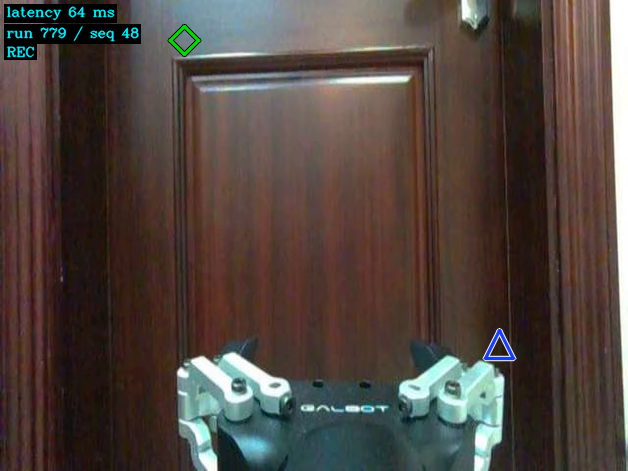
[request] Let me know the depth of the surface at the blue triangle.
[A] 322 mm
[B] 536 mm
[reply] B
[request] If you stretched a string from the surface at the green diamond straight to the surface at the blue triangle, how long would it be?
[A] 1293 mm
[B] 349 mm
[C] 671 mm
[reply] C
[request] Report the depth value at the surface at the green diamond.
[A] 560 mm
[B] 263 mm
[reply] A
